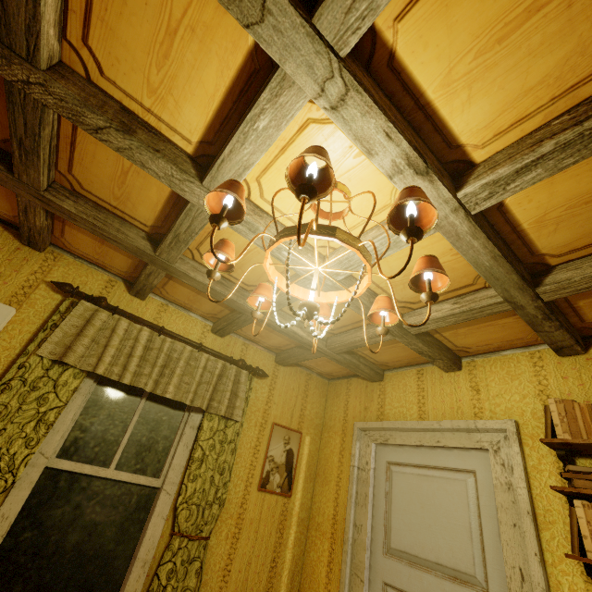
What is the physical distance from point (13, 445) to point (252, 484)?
1928 millimetres

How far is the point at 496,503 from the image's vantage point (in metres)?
2.04

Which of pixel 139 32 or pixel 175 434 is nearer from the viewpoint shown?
pixel 139 32

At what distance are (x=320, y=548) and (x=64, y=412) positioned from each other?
2.62m

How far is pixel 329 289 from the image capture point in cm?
202

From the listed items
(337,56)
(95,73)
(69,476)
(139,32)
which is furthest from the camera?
(69,476)

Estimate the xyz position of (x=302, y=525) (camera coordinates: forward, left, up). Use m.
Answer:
(3.08, -0.07, -2.39)

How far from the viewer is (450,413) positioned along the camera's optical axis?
256 centimetres

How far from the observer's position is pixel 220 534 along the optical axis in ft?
8.49

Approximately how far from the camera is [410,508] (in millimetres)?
2492

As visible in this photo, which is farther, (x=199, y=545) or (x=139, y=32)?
(x=199, y=545)

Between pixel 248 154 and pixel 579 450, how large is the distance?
2.54m

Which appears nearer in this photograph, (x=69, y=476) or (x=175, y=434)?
(x=69, y=476)

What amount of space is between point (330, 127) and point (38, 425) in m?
2.59

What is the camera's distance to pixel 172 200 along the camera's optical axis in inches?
70.7

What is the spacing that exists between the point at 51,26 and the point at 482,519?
355 cm

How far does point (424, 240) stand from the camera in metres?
1.67

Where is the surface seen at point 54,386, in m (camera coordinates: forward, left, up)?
(2.12, 1.73, -0.65)

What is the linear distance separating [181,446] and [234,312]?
49.7 inches

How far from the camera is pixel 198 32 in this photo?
107 cm

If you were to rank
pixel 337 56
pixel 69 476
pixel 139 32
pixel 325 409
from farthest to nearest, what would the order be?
pixel 325 409 → pixel 69 476 → pixel 139 32 → pixel 337 56

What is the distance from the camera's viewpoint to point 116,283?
2.71 m

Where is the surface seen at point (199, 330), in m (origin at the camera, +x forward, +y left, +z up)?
(3.06, 1.00, -0.36)
